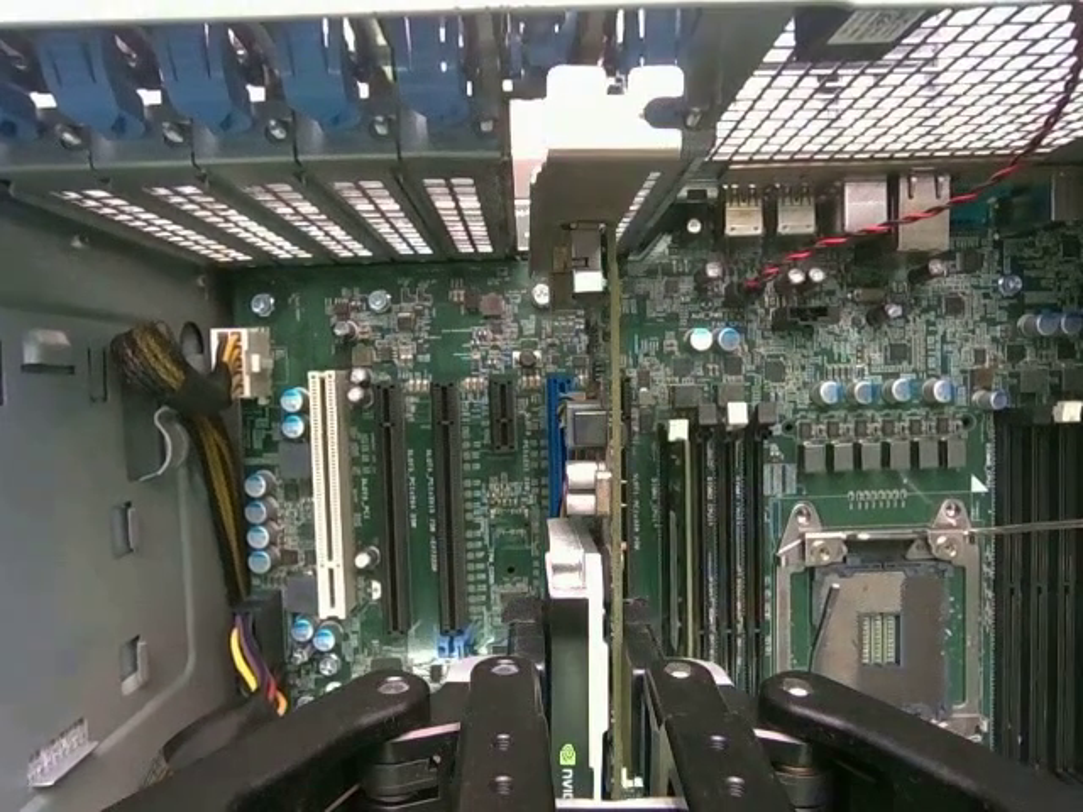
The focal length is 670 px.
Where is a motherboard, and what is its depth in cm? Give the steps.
Location: (814, 427)
Edges: (246, 471), (1000, 471)
Span in the image = 1000 - 246 = 754 px
Real span ≈ 27.7 cm
Distance from the camera = focal length · real span / span in the image = 670 · 27.7 / 754 = 24.6 cm
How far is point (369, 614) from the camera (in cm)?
24.2
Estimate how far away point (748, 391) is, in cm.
24.1
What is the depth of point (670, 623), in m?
0.24
